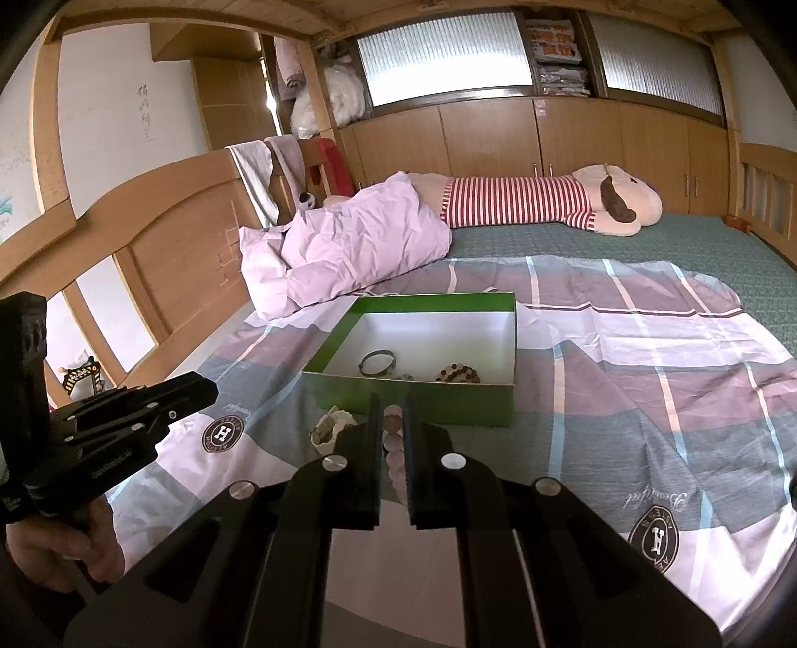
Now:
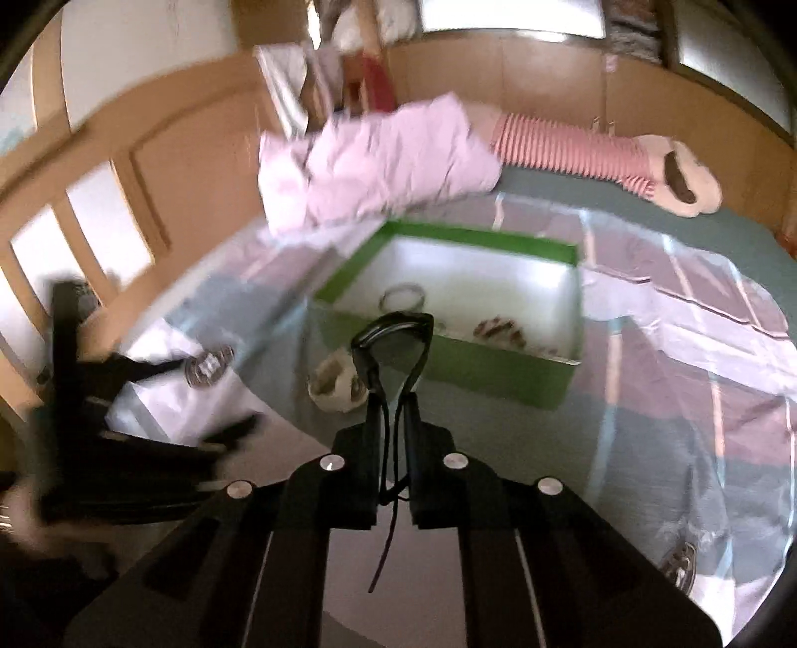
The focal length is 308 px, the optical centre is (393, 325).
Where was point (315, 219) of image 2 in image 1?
[295, 303]
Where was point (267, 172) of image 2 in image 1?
[249, 263]
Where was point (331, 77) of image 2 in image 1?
[294, 167]
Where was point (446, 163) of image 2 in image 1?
[402, 238]
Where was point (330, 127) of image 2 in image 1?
[299, 217]
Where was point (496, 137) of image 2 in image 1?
[445, 204]
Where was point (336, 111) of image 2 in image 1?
[302, 199]
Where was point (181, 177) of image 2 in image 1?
[174, 270]
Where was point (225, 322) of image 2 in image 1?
[231, 397]
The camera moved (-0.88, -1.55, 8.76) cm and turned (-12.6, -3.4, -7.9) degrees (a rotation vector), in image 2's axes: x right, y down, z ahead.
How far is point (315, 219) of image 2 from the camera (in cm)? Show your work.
Same point in image 1: (295, 303)
Lens distortion: small
With the camera's turn undone = (295, 303) rotated by (12.6, 3.4, 7.9) degrees = (320, 221)
Shift in x = 320 - 315 = 5 px, too small to triangulate
Depth by eye: about 58.2 cm
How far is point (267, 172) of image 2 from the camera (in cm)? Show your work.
Same point in image 1: (249, 263)
Lens distortion: too large to triangulate
Depth by eye: about 58.7 cm
